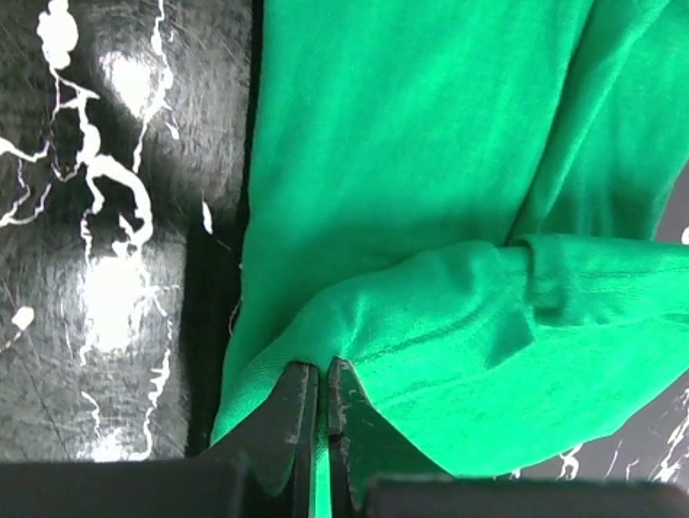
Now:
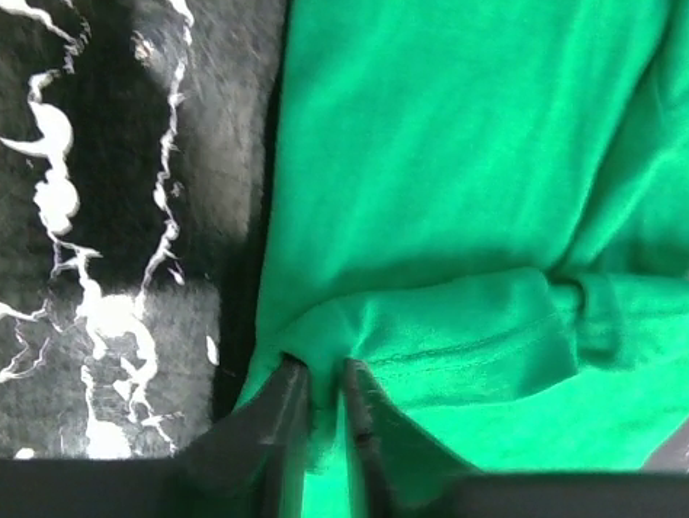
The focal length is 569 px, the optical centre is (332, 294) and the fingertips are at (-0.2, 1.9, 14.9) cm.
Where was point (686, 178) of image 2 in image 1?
[659, 78]
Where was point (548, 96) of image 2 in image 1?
out of view
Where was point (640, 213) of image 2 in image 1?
[615, 117]
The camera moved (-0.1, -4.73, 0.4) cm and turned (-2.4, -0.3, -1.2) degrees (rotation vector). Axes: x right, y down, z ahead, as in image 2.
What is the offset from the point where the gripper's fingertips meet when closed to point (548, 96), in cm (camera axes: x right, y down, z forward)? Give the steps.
Same point in image 1: out of view, so can't triangulate
Estimated depth ≈ 16.5 cm
Right of the camera = (x − centre x) × depth ÷ focal length = (548 − 332) × 16.5 ÷ 569 = 6.3 cm
Down from the camera = (y − centre y) × depth ÷ focal length = (96 − 294) × 16.5 ÷ 569 = -5.7 cm
Offset = (right, down, depth) − fingertips = (6.3, -5.7, 16.5) − (-0.2, 1.9, 14.9) = (6.5, -7.6, 1.6) cm
Would the fingertips close on that exact spot? no
